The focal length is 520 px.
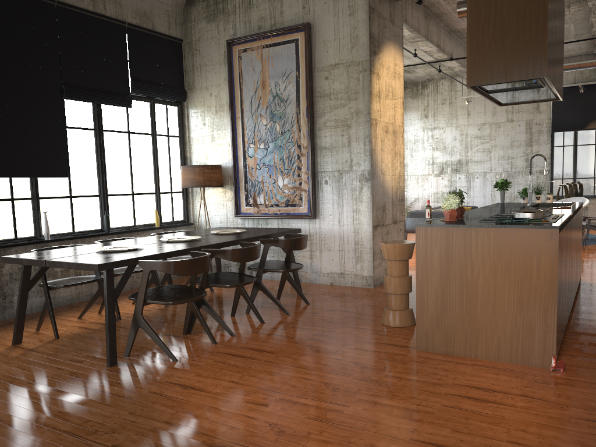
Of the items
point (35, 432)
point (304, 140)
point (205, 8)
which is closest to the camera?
point (35, 432)

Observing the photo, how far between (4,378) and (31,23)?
4.96 metres

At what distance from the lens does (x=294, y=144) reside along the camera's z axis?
8.57 metres

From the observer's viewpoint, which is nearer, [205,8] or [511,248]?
[511,248]

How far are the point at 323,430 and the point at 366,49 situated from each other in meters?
6.04

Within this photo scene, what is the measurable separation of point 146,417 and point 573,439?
9.60 feet

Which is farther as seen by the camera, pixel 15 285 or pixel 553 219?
pixel 15 285

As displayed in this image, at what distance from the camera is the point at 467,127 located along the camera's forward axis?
1787 centimetres

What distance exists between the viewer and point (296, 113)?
8.48 m

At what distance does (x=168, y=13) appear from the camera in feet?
30.4

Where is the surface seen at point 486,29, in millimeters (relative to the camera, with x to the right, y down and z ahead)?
(1656, -1853, 4536)

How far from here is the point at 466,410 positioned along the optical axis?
3.76 m

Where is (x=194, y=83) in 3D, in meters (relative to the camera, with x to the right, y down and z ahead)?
(-1.92, -2.91, 9.59)

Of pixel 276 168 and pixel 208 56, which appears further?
pixel 208 56

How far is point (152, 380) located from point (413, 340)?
266 cm

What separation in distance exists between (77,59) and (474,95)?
42.0 feet

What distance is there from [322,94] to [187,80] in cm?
291

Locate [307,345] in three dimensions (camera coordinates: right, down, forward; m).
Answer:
(0.09, 1.10, 5.40)

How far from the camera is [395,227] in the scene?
8933 mm

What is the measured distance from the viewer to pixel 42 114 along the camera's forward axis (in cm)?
728

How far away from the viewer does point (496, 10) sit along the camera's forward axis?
14.7ft

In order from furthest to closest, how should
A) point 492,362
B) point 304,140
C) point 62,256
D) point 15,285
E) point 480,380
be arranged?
1. point 304,140
2. point 15,285
3. point 62,256
4. point 492,362
5. point 480,380

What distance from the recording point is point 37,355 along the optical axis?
17.6 feet
